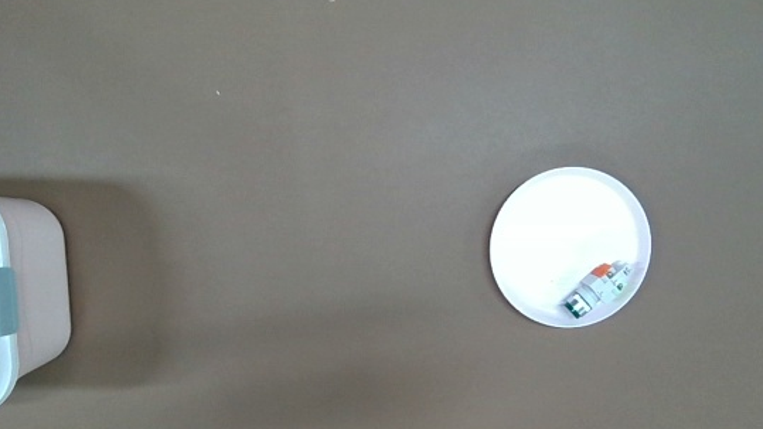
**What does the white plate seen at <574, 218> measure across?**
I'd say 0.184 meters.

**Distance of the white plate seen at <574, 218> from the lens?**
Roughly 0.634 meters.

